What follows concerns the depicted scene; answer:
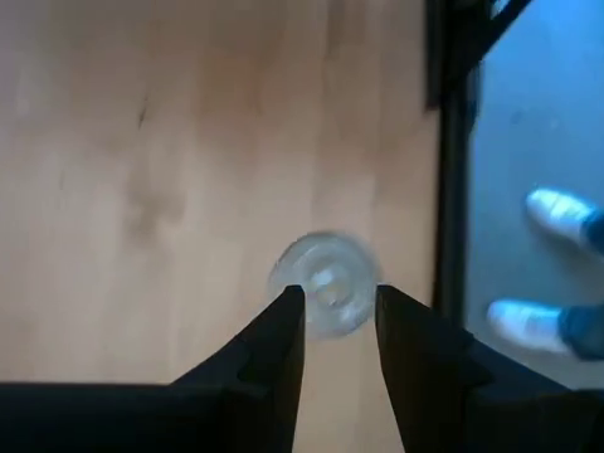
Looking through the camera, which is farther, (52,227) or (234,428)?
(52,227)

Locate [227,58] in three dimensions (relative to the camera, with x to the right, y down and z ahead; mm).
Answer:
(-61, -136, 331)

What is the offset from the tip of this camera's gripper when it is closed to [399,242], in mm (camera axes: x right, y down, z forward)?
(66, -8, 209)

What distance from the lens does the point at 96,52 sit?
0.324 m

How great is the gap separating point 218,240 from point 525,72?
1.118 feet

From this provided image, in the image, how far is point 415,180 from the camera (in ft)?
1.073

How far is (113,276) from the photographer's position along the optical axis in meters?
0.298

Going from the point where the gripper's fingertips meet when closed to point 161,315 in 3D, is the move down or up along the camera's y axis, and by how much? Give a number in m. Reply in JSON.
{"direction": "down", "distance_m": 0.045}

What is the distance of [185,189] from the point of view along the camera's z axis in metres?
0.312

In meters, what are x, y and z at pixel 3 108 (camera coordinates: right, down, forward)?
(-0.231, -0.091, 0.312)

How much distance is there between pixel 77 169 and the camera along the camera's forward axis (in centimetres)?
30.8

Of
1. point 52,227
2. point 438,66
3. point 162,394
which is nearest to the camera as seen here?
point 162,394

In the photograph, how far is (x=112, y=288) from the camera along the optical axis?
29.7cm

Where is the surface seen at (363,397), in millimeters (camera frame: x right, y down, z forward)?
(45, 125, 298)

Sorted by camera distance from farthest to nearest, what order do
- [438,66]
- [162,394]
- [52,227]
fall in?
[438,66]
[52,227]
[162,394]

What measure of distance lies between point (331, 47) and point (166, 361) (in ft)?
0.918

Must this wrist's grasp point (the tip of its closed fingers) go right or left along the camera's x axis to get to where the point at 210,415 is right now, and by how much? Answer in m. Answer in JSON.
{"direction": "left", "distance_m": 0.018}

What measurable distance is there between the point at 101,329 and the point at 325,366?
165 millimetres

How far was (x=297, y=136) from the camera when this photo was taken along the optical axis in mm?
325

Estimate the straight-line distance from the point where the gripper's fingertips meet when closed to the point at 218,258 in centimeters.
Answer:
20.9

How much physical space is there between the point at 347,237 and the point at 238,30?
7.56 inches

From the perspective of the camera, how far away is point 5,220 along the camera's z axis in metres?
0.298

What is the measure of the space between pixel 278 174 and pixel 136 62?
0.146 metres

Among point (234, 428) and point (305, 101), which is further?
point (305, 101)

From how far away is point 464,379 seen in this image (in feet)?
0.197

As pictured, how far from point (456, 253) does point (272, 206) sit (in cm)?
14.7

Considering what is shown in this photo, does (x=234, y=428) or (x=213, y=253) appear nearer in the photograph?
(x=234, y=428)
